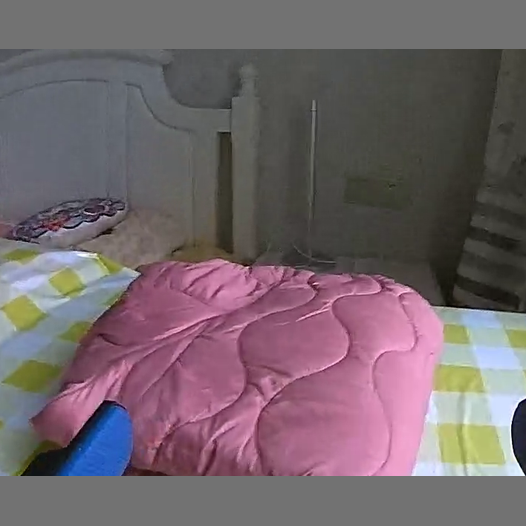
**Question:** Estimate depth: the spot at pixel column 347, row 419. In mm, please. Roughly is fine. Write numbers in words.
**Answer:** two hundred forty-nine millimetres

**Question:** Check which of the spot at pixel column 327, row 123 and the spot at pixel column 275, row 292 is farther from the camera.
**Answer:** the spot at pixel column 327, row 123

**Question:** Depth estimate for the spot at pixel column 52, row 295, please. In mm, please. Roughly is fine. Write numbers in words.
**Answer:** six hundred forty-five millimetres

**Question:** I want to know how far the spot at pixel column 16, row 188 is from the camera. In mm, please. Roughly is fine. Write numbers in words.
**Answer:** one thousand four hundred eighty-four millimetres

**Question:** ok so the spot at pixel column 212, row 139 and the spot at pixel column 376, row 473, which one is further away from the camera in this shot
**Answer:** the spot at pixel column 212, row 139

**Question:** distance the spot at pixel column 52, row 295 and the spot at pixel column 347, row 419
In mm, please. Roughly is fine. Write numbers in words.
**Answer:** five hundred forty-one millimetres

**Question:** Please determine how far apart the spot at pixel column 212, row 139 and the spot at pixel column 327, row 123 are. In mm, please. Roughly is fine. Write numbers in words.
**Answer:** three hundred eighteen millimetres

